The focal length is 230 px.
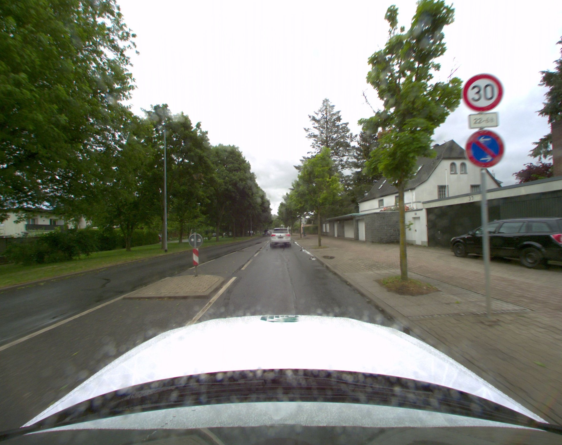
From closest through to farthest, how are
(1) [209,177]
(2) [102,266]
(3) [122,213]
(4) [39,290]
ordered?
1. (4) [39,290]
2. (2) [102,266]
3. (1) [209,177]
4. (3) [122,213]

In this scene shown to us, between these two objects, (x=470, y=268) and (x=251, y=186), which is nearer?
(x=470, y=268)

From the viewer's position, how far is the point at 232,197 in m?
28.1

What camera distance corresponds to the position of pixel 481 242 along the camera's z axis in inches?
339

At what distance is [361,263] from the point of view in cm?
935

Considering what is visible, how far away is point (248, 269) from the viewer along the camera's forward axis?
28.9ft

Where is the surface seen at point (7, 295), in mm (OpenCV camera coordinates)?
(-6677, 1759, 5542)

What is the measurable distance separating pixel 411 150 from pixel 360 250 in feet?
31.8

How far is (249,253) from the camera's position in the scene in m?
14.9

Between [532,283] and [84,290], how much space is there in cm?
1068

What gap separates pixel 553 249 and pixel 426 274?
313cm

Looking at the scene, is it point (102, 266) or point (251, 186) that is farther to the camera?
point (251, 186)

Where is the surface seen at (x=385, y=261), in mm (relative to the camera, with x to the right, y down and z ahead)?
(4154, 1540, 9378)

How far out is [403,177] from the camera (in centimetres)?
619

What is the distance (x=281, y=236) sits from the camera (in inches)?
749

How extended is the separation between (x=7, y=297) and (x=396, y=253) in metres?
13.4

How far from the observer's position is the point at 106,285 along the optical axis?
249 inches

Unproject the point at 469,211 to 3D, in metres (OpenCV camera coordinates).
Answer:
(9.80, -0.57, 12.38)

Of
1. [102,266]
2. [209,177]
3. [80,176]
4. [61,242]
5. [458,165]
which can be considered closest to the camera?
[102,266]

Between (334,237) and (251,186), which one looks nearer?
(334,237)

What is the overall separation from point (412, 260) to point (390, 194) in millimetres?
23353

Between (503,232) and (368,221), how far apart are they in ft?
39.5

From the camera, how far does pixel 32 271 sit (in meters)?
9.11
